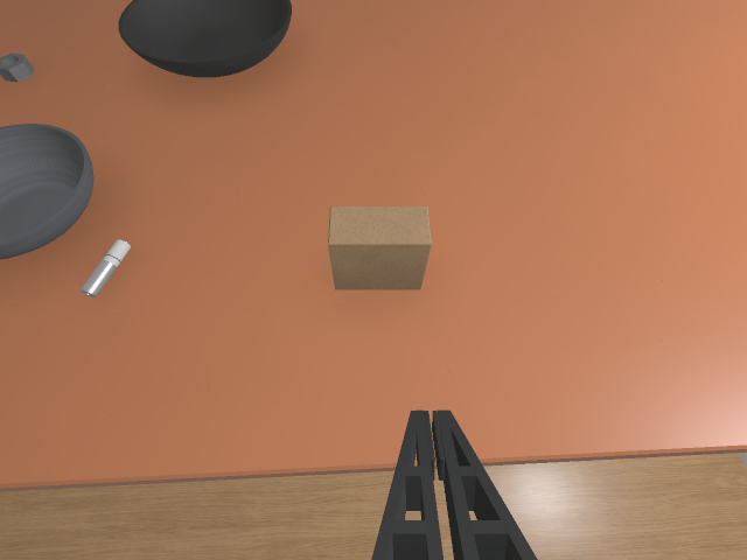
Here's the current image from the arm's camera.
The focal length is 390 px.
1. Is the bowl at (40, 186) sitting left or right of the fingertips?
Left
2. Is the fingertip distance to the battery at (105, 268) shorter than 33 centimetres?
Yep
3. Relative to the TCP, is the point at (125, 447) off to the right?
Nope
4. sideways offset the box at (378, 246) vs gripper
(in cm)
1.9 centimetres left
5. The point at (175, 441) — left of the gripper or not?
Yep
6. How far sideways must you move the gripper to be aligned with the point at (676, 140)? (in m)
0.251 metres right
